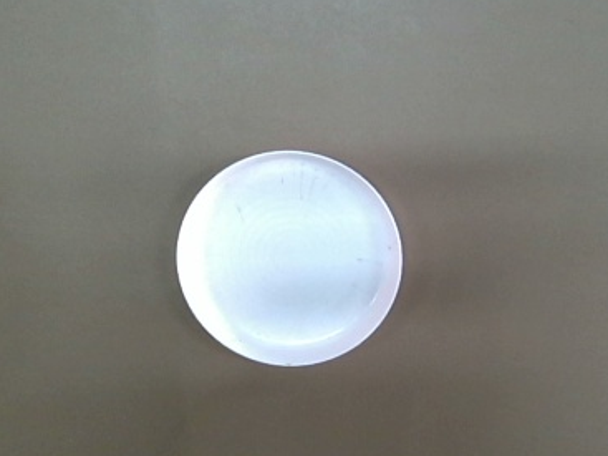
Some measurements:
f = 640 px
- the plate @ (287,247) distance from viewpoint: 54.3 cm.
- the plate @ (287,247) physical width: 18.5 cm.
